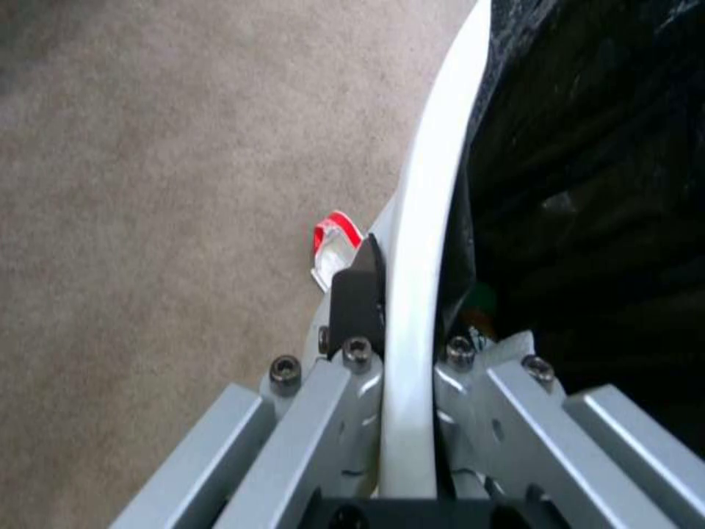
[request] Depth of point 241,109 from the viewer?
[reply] 66.1 centimeters
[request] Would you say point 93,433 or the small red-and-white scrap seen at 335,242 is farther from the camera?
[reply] The small red-and-white scrap seen at 335,242
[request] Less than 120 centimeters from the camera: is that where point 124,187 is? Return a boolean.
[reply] True
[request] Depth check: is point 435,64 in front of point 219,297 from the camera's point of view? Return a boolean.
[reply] False
